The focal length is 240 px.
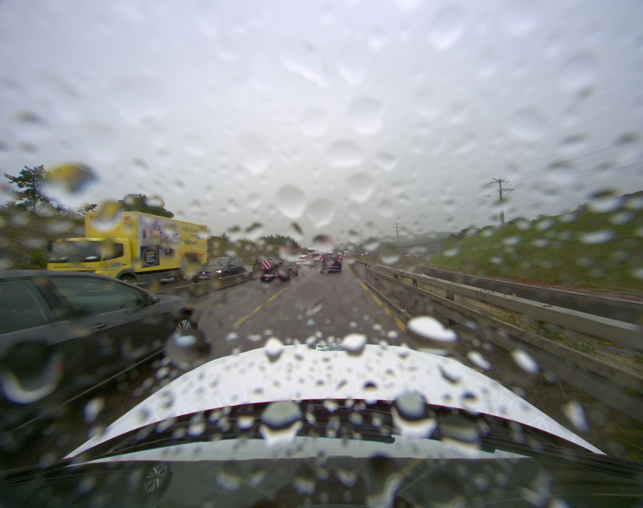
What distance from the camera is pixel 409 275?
22.1 feet

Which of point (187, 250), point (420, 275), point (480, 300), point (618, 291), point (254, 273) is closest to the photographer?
point (618, 291)

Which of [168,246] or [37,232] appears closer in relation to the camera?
[168,246]

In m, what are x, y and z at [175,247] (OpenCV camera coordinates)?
(-8.85, -0.27, 14.17)

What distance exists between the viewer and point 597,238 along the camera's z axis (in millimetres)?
1737

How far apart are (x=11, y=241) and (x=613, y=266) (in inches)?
1170

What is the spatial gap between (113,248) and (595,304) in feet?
53.7

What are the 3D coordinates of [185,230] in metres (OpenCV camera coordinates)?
(-8.82, -1.39, 15.05)

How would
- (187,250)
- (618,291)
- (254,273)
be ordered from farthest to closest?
(187,250) → (254,273) → (618,291)

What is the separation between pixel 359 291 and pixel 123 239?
10967 mm

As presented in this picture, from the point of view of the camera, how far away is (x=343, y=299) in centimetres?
785

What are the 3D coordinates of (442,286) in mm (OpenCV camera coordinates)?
(2317, 659, 4795)

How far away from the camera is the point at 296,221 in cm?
1301

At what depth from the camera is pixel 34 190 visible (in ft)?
123

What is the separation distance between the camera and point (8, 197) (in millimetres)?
36733

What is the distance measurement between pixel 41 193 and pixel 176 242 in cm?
4409

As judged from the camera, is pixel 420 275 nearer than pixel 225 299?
Yes

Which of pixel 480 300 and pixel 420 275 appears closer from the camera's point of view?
pixel 480 300

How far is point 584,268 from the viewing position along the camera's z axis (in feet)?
5.99

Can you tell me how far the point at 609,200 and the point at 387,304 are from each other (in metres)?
5.52

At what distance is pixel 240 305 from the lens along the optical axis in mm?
12140

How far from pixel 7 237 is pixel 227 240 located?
4021 centimetres

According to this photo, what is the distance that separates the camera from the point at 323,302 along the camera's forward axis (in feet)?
24.9
